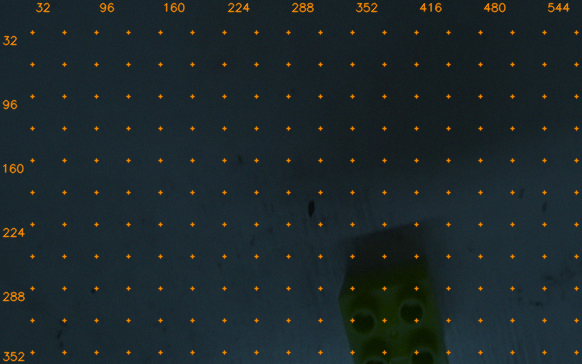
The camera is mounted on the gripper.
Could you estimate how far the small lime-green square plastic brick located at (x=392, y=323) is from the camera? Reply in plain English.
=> Measured from the camera, the small lime-green square plastic brick located at (x=392, y=323) is 15.3 cm away.
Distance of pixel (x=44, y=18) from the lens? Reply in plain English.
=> Along the camera's viewing axis, pixel (x=44, y=18) is 18.9 cm out.
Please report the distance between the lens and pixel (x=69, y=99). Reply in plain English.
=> Seen from the camera, pixel (x=69, y=99) lies at a depth of 19.1 cm.
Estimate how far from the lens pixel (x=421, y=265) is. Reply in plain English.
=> In this image, the depth of pixel (x=421, y=265) is roughly 16.4 cm.
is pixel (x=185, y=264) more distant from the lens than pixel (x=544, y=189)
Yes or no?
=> yes
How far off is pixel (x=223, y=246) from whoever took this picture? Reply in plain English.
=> The camera sees pixel (x=223, y=246) at a depth of 18.7 cm.
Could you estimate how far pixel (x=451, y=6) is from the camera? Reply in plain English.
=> The z-distance from the camera to pixel (x=451, y=6) is 16.1 cm.
